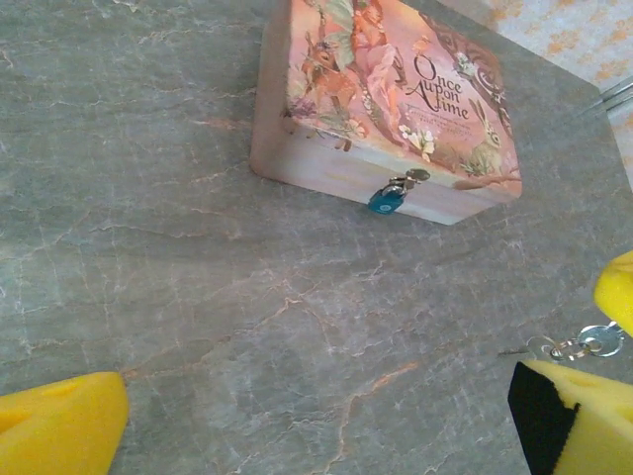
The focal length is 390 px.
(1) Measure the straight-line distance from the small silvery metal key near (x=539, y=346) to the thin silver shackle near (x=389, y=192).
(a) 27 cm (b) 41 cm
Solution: a
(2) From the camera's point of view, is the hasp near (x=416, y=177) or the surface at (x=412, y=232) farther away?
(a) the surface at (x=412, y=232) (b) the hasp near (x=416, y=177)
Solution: a
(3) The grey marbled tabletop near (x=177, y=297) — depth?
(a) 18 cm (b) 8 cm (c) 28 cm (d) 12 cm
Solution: c
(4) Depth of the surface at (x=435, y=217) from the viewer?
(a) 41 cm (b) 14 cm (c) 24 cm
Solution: a
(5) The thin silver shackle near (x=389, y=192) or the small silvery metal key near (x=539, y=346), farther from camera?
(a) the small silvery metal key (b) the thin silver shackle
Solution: a
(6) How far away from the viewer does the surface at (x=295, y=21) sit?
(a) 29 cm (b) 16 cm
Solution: a
